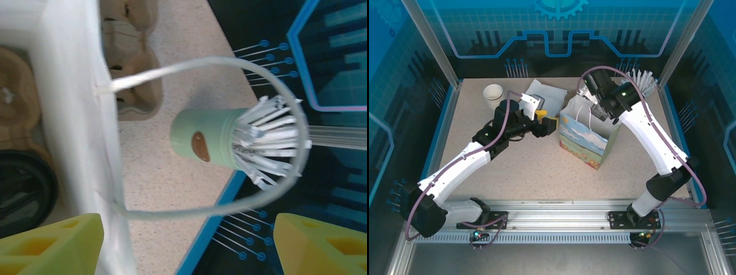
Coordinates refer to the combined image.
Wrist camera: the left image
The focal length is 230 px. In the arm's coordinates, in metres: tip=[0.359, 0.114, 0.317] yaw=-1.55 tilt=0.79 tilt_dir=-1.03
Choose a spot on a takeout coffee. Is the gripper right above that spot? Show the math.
Takeout coffee: at (20, 183)
Spot straight below the gripper: (56, 153)
Gap right in the image ≈ -0.043 m
Gap up in the image ≈ -0.020 m
Image right, in the arm's axes = (cos(yaw), sin(yaw)) = (cos(-1.55), sin(-1.55)) = (0.021, -1.000)
Image up, in the arm's axes = (-sin(yaw), cos(yaw)) = (1.000, 0.021)
Move = gap right · image right + gap up · image up = -0.043 · (0.021, -1.000) + (-0.020) · (1.000, 0.021) = (-0.021, 0.043) m
New position = tip + move = (0.359, 0.114) + (-0.021, 0.043) = (0.338, 0.157) m
Distance to move = √((-0.021)² + 0.043²) = 0.048 m
Lined up (within 0.02 m)? 0.048 ≥ 0.02, so no
